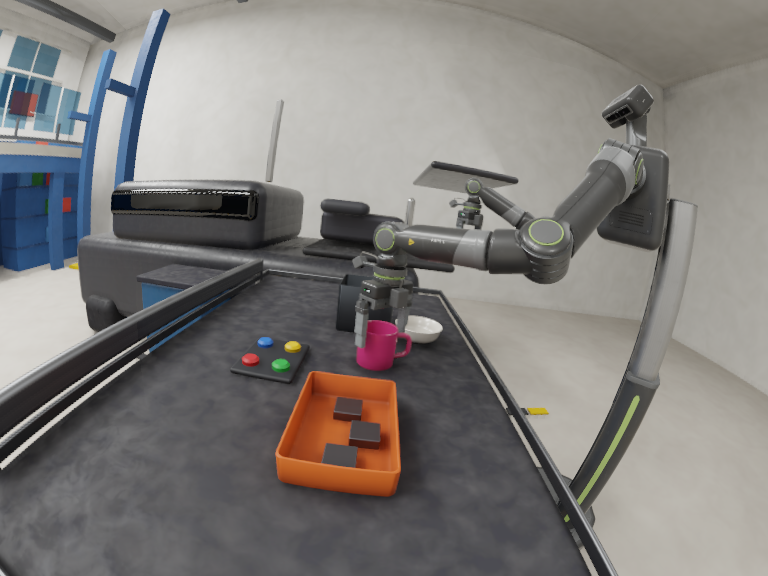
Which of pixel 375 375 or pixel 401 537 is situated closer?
pixel 401 537

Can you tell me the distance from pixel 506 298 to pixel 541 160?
2461 millimetres

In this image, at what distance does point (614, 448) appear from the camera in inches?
27.29

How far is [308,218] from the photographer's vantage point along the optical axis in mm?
4829

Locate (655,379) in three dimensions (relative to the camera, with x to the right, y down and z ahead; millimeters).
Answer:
(775, 261, 638)

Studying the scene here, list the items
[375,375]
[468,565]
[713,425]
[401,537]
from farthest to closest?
[713,425], [375,375], [401,537], [468,565]

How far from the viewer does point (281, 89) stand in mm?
4297

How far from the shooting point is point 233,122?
4414 mm

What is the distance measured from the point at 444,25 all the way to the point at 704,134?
5291 millimetres

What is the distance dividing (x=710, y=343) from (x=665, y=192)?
18.579 feet

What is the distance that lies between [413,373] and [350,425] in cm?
23.6

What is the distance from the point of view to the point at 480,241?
0.503 metres

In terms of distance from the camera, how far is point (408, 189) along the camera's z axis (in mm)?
4721

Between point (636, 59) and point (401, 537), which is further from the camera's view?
point (636, 59)

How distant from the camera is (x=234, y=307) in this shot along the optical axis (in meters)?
0.903

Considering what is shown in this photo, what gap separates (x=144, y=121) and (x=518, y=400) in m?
7.376

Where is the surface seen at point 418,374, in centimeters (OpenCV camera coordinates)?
(7.5, 18.8, 66.7)

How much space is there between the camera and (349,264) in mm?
2040

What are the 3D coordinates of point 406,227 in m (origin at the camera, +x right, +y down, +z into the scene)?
(0.044, -0.119, 0.613)

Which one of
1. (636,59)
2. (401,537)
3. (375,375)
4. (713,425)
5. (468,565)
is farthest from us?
(636,59)

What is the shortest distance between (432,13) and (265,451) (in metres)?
6.177

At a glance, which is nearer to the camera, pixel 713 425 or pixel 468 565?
pixel 468 565

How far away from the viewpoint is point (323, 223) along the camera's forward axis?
223.4cm
